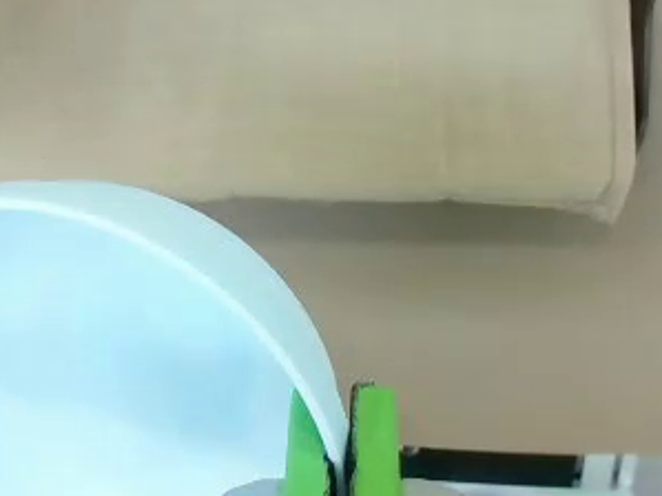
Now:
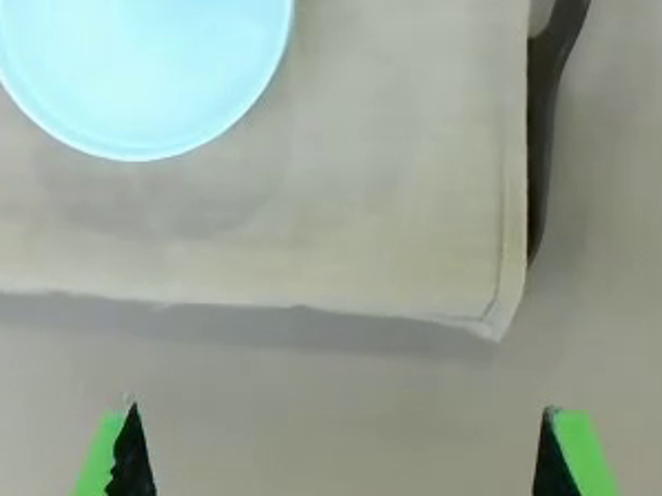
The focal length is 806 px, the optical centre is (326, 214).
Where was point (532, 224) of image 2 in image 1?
[639, 118]
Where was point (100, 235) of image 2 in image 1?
[275, 143]
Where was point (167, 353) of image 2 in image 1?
[325, 251]
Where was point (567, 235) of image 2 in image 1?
[661, 135]
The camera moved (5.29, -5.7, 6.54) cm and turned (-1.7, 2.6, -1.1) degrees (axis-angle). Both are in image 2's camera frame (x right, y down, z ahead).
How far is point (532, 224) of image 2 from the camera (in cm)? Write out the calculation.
Match in image 1: (639, 118)
Lens distortion: too large to triangulate
Depth ≈ 30.1 cm
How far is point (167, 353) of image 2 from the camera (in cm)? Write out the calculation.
Match in image 1: (325, 251)
Lens distortion: small
Without the rotation = (325, 251) rotated by (1.7, -2.6, 1.1) degrees = (288, 227)
Shift in y = 227 - 353 = -126 px
Pixels from centre = 227 - 214 = 13 px
Depth = (focal length · move down - pixels from centre · move ahead) / shift = (806 · (-5.7) - 13 · 6.54) / (-126) = (-4594.2 - 85.02) / (-126) = -4679.22 / (-126) = 37.1 cm
